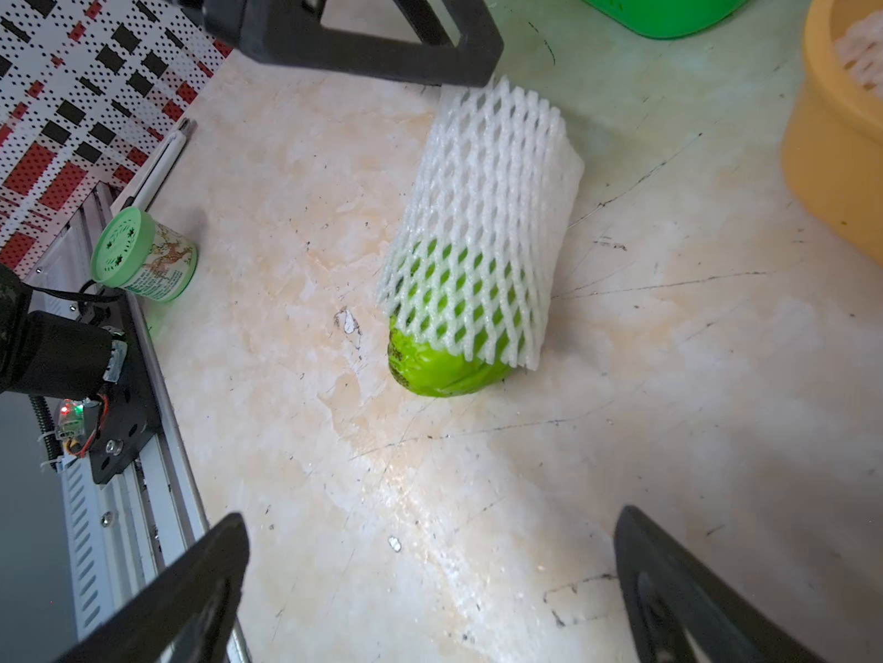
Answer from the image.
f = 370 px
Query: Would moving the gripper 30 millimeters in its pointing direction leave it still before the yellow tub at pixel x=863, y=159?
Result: yes
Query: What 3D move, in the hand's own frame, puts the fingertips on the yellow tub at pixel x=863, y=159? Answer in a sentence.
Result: The TCP reaches the yellow tub at pixel x=863, y=159 after a tool-frame translation of 5.5 inches to the right, 3.1 inches up and 2.6 inches forward.
